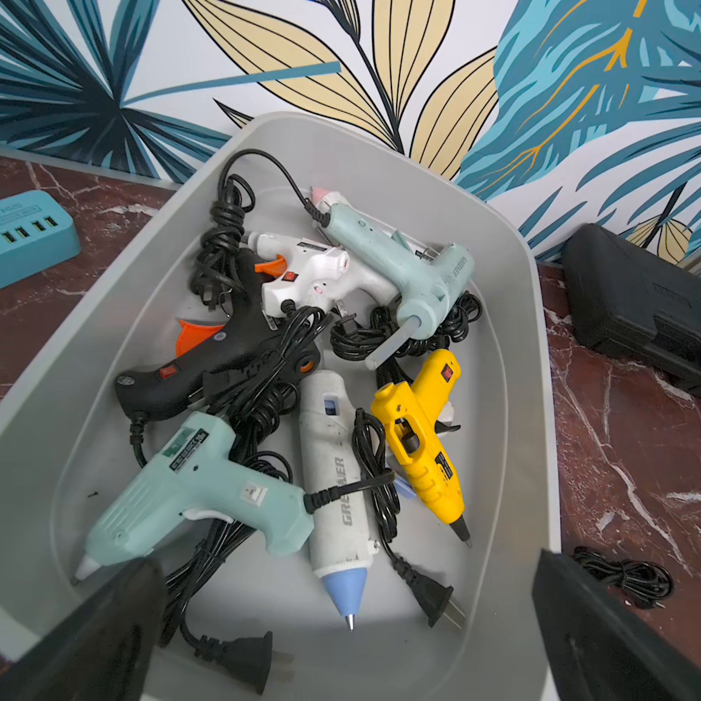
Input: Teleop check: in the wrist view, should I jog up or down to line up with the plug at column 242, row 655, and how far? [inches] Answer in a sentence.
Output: On the wrist cam picture, the plug at column 242, row 655 is away from where the fingers aim, vertically, by 6.4 inches down.
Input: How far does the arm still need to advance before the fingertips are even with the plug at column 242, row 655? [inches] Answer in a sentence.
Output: For the fingertips to be even with the plug at column 242, row 655, the arm must advance 2.6 inches.
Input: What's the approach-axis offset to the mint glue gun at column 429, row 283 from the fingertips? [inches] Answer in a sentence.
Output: Measured along the approach axis, the fingertips are short of the mint glue gun at column 429, row 283 by 11.5 inches.
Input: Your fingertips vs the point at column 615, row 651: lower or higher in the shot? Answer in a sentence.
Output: In the shot, the fingertips appear higher than the point at column 615, row 651.
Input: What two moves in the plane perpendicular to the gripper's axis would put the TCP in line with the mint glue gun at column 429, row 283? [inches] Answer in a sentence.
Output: In the gripper's frame, pointing the fingers straight at the mint glue gun at column 429, row 283 calls for a shift of 3.0 inches to the right and 1.1 inches down.
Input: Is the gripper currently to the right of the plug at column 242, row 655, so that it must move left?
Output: yes
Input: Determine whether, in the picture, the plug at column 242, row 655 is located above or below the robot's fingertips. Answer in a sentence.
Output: The plug at column 242, row 655 appears below the robot's fingertips in the picture.
